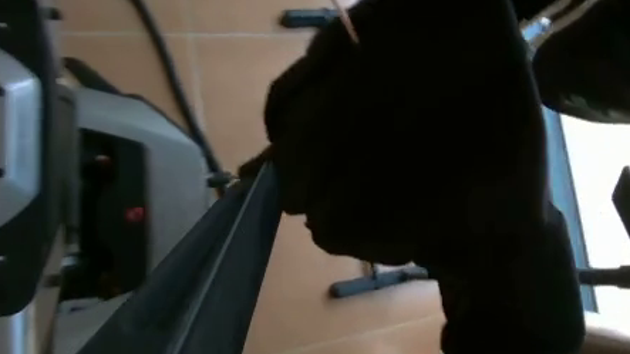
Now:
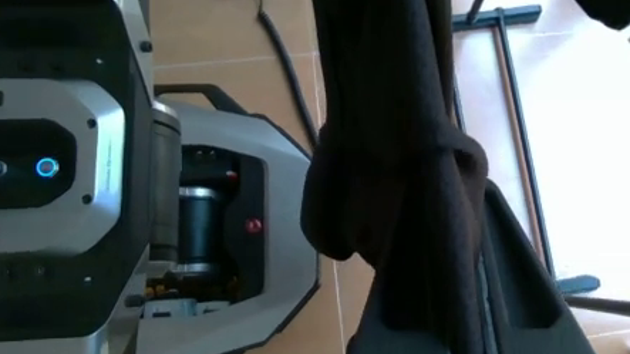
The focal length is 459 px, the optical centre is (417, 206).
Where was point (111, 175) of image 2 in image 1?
[25, 148]
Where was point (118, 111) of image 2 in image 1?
[30, 80]
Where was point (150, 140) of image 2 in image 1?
[58, 113]
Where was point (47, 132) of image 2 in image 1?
out of view
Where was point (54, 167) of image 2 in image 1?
out of view
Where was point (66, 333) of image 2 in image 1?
out of view
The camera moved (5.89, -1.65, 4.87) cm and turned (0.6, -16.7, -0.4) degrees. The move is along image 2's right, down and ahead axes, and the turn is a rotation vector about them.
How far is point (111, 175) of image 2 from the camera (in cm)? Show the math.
Match in image 1: (25, 148)
Lens distortion: too large to triangulate
Estimated depth ≈ 36.4 cm
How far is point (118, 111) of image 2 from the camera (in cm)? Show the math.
Match in image 1: (30, 80)
Lens distortion: too large to triangulate
Estimated depth ≈ 37.1 cm
